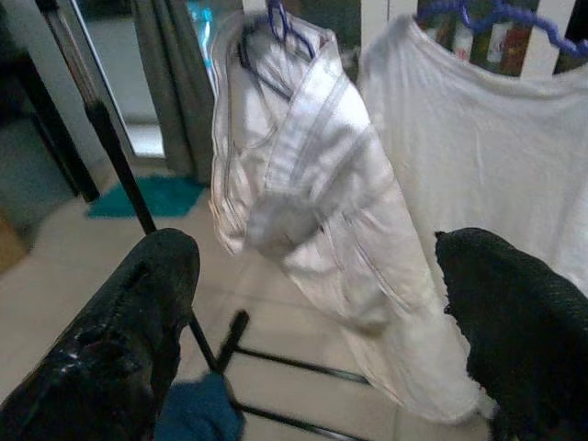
Question: Tell me the distance from the viewpoint to the spot at pixel [483, 379].
Answer: 8.6cm

Question: From where this photo was taken, how far away is the spot at pixel [163, 388]?
Answer: 7.4cm

Question: Distance between the spot at pixel [483, 379] and the spot at pixel [217, 367] please
Answer: 91.3cm

